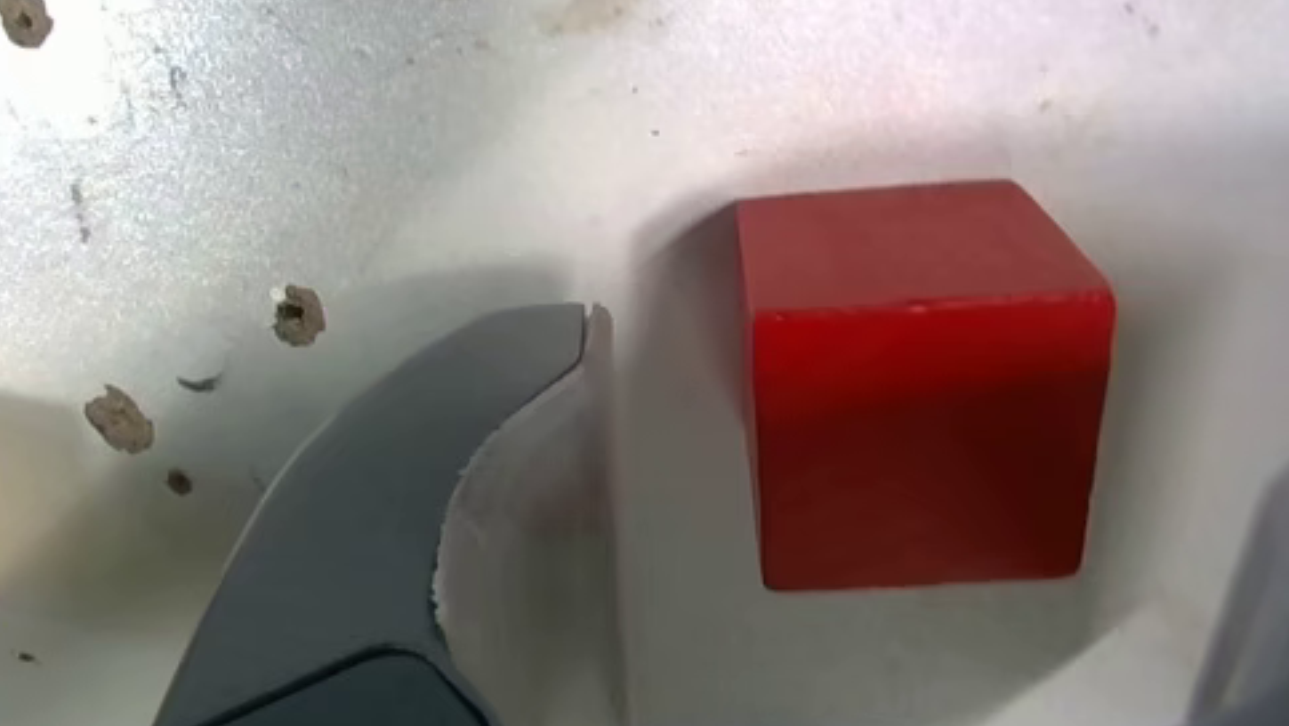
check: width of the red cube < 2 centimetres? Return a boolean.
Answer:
False
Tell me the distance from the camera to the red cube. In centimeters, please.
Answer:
11.3
